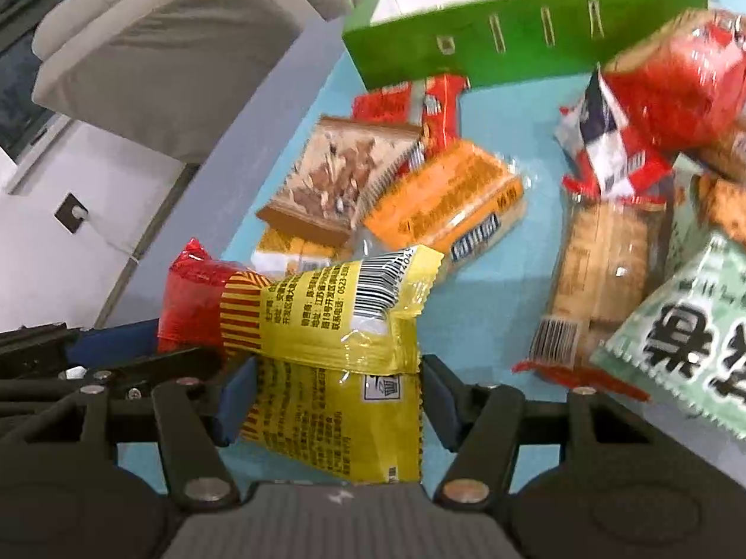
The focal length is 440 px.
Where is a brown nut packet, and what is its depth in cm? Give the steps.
Pixel: (349, 161)
Edge pixels: (298, 236), (374, 123)
Size in the image = sqrt((374 - 298)^2 + (236 - 123)^2) = 136 px
Actual size: about 7.8 cm
Depth = focal length * actual size / size in the image = 440 * 7.8 / 136 = 25.2 cm
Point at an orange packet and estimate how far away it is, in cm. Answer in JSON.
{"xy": [461, 201], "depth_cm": 18.8}
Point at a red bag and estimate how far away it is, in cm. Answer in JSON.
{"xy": [685, 80], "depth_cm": 12.8}
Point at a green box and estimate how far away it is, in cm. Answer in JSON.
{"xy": [534, 3], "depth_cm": 23.0}
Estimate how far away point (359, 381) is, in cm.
11.3
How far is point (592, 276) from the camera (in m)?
0.151
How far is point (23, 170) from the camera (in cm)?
88.9
